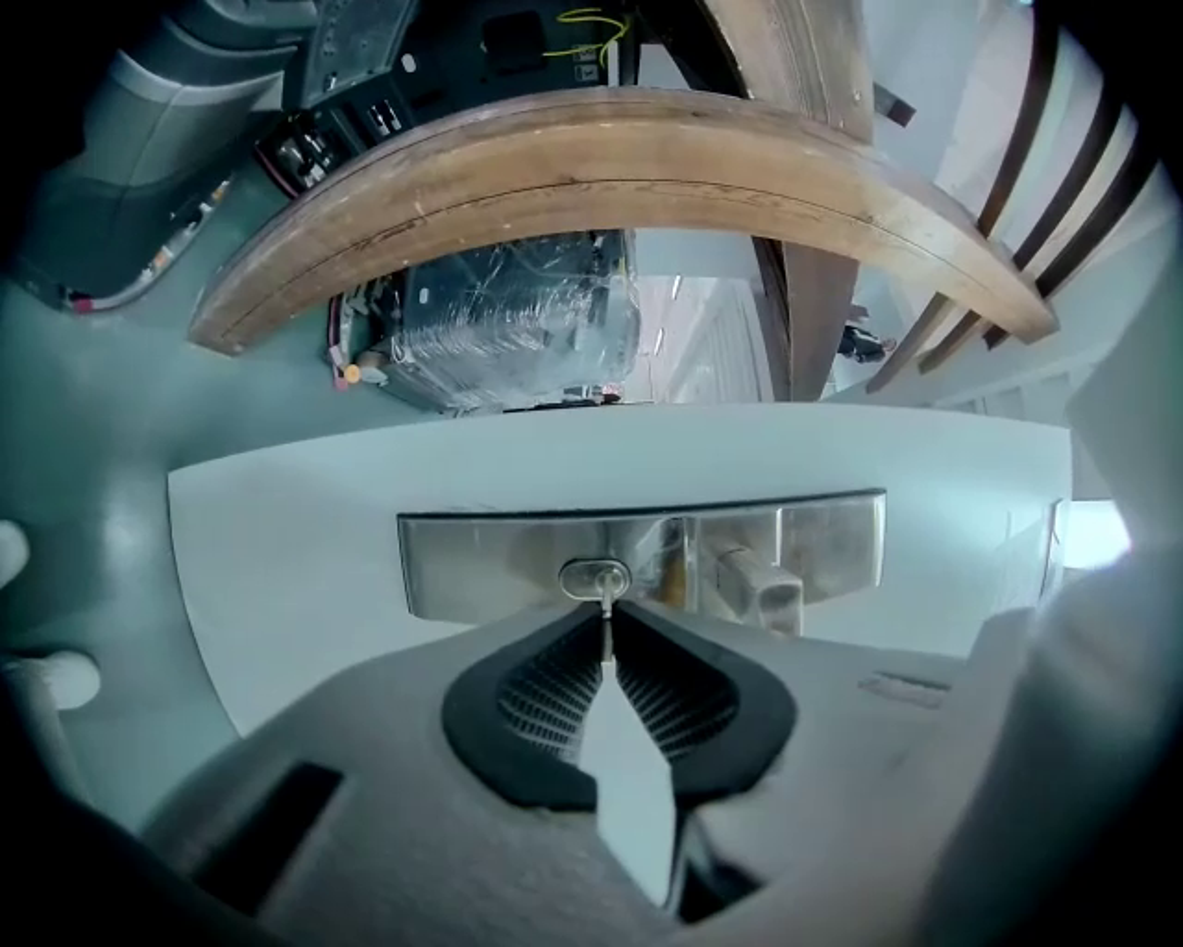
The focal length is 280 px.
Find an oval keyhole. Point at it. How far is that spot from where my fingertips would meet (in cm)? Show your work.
Where the fingertips would meet: pixel (611, 599), depth ≈ 11.0 cm
Oval keyhole: pixel (575, 578), depth ≈ 13.6 cm
Forward = object depth − fingertip depth = 13.6 − 11.0 = 2.6 cm
Right of the fingertips ≈ -1.6 cm
Down from the fingertips ≈ 0.1 cm
Distance = √(forward² + right² + down²) = √(2.6² + (-1.6)² + 0.1²) = 3.1 cm
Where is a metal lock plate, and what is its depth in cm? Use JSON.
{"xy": [814, 548], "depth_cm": 12.7}
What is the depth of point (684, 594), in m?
0.135
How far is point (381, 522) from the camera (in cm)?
14.6
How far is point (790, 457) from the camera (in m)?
0.133
